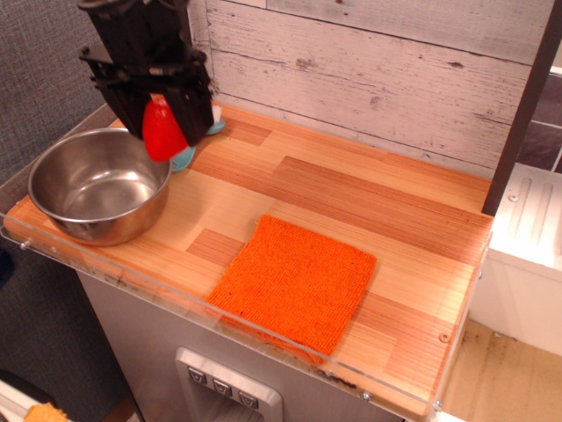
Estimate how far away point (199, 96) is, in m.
0.345
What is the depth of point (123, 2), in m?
0.306
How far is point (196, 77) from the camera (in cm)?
34.6
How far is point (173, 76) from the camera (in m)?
0.353
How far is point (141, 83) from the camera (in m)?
0.360
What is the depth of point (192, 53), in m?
0.332
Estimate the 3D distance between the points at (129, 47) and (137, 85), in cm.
3.9
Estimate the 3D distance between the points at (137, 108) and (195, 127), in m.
0.058
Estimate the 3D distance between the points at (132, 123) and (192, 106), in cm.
6.3
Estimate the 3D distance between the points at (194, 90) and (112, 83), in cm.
6.4
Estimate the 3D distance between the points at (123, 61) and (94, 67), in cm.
4.3
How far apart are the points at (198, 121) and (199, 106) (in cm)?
1.0
